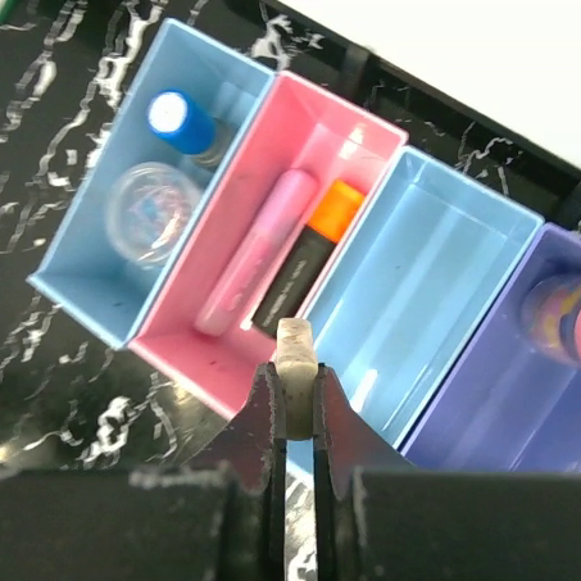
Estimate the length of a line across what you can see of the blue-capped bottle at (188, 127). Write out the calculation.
Actual size ≈ 2.6 cm
Edge pixels: (174, 146), (202, 109)
Size in pixels = √((202 - 174)² + (146 - 109)²) = 46 px
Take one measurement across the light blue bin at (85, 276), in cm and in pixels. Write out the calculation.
Actual size ≈ 16.7 cm
Edge pixels: (77, 318), (221, 45)
Size in pixels = √((221 - 77)² + (318 - 45)²) = 309 px
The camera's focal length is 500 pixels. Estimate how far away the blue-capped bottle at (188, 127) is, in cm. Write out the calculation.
Distance = focal length × actual size / size in pixels = 500 × 2.6 / 46 = 28.3 cm
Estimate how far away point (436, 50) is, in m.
0.267
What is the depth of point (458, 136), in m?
0.302
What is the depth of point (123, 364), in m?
0.361
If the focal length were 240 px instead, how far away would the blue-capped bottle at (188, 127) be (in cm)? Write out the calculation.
Distance = focal length × actual size / size in pixels = 240 × 2.6 / 46 = 13.6 cm
